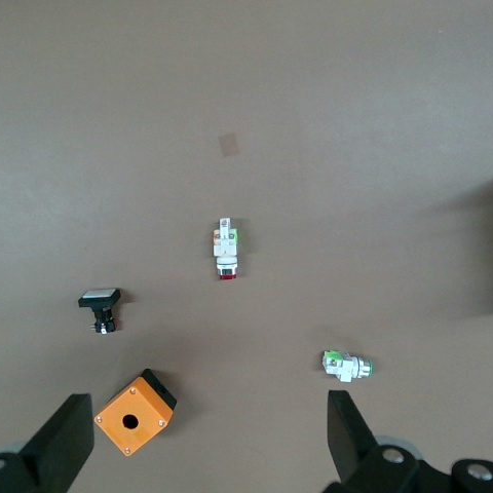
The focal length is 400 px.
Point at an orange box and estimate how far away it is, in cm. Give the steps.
Pixel: (135, 415)
Opposite edges: (119, 392), (156, 435)
Span in pixels = √((156 − 119)² + (435 − 392)²) = 57 px
Real span ≈ 7.5 cm
Distance = focal length × real span ÷ span in pixels = 400 × 7.5 ÷ 57 = 52.6 cm
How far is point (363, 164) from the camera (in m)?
0.535
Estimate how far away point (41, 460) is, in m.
0.113
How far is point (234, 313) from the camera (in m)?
0.568
